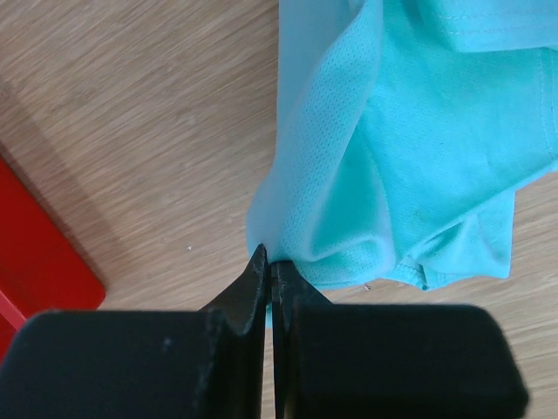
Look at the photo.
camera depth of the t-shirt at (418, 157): 19.2 cm
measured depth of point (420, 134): 18.8 cm
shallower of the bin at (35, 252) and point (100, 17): Point (100, 17)
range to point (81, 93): 22.3 cm
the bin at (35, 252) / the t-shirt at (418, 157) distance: 26.2 cm
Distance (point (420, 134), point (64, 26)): 22.2 cm
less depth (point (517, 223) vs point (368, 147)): Point (368, 147)
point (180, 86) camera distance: 21.4 cm
